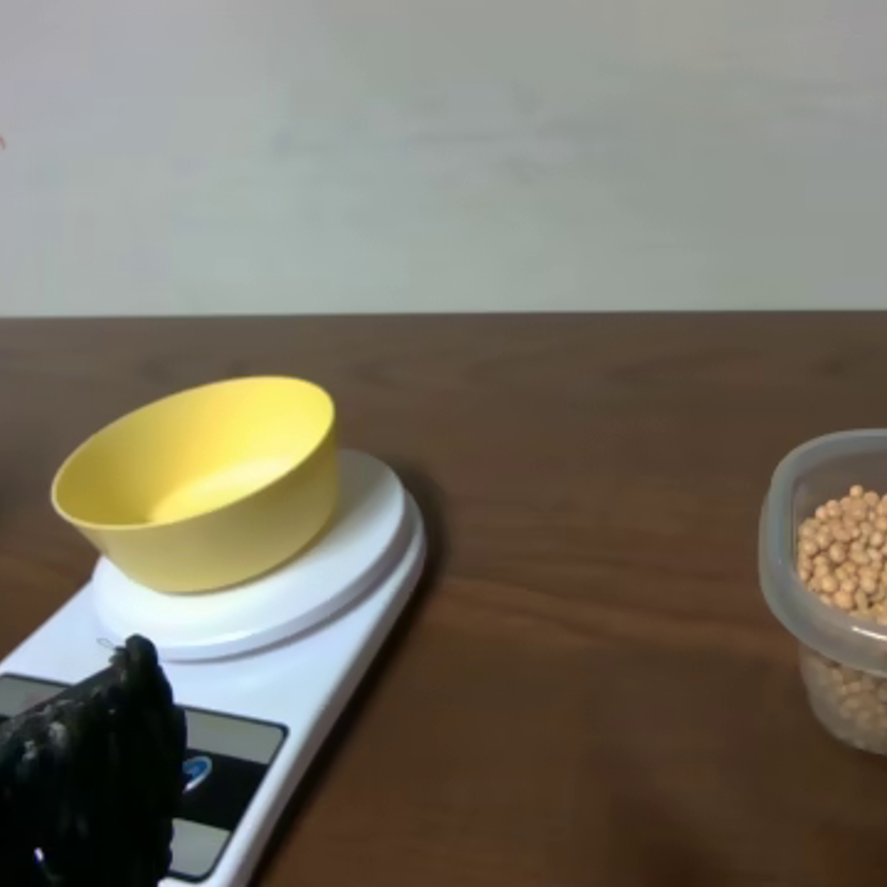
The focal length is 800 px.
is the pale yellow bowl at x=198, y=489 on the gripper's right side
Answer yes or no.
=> No
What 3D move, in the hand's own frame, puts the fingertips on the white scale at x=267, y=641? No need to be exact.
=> Left by 11 cm, down by 13 cm, forward by 17 cm
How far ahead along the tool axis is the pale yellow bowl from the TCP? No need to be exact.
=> 26 cm
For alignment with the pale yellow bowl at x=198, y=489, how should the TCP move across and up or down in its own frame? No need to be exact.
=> Left by 17 cm, down by 11 cm
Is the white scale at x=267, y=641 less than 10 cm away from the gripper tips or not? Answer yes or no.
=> No
